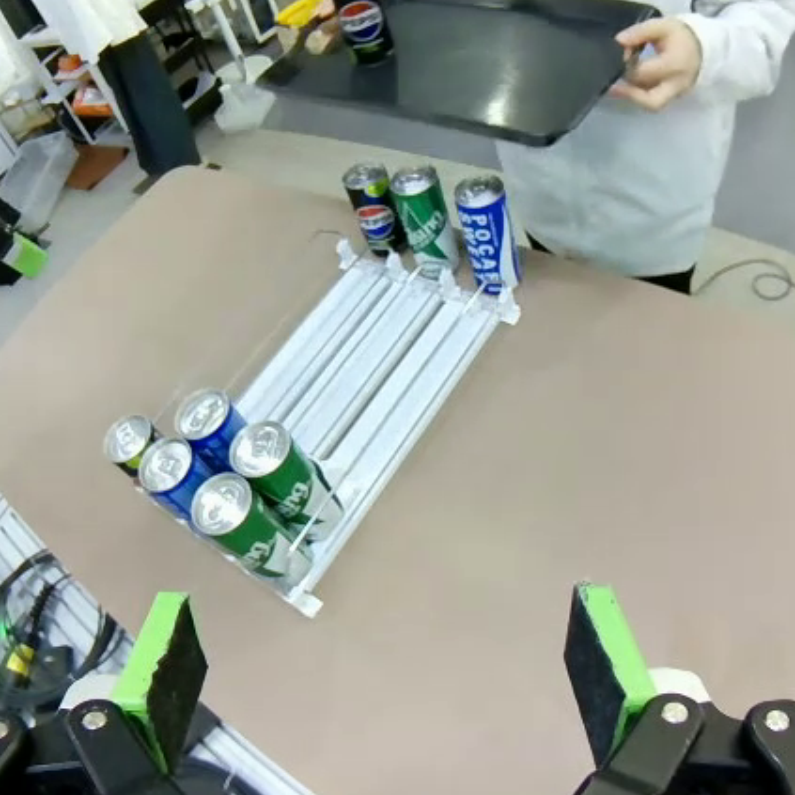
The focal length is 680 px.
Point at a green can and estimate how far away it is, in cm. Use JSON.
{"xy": [230, 512], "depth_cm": 49.8}
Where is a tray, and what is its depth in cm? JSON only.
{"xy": [500, 61], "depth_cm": 61.2}
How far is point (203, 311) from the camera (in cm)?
85.8
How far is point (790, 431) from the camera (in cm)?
55.7
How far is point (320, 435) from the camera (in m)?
0.685
